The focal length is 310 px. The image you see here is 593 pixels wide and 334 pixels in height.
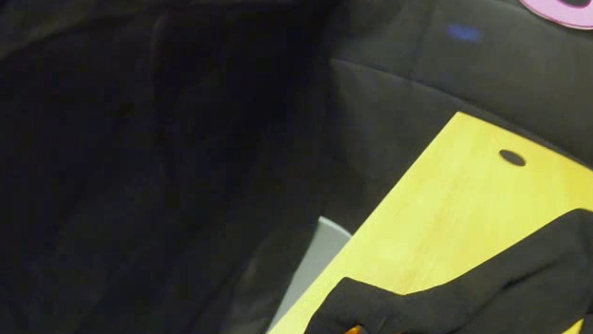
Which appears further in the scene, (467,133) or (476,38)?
(476,38)

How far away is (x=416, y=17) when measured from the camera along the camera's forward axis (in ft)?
2.207

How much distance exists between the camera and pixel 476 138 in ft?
1.531

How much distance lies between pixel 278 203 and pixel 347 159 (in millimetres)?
321

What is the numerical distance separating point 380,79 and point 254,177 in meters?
0.472

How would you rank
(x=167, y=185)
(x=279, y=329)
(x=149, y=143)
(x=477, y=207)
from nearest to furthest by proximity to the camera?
(x=279, y=329) < (x=477, y=207) < (x=149, y=143) < (x=167, y=185)

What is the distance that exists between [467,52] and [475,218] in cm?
57.9

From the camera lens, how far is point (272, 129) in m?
0.694

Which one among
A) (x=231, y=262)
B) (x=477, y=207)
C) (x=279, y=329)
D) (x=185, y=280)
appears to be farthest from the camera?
(x=231, y=262)

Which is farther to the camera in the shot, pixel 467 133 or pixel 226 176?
pixel 226 176

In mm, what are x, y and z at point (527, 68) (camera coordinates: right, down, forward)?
(526, -300, 536)

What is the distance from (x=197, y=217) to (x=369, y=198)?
0.657 m

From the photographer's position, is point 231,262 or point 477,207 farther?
point 231,262

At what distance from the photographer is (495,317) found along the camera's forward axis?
0.166m

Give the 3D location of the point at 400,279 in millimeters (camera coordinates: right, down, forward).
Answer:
(81, 103, 215)

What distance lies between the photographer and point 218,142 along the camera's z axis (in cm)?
52.6

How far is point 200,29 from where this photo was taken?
1.184ft

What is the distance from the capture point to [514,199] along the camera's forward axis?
309 millimetres

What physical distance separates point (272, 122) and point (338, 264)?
0.501 m

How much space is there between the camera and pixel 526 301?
0.173m

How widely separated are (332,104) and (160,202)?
2.187 ft

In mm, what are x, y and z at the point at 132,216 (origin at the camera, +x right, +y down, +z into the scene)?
(-244, 69, 386)

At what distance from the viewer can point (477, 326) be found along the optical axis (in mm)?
162
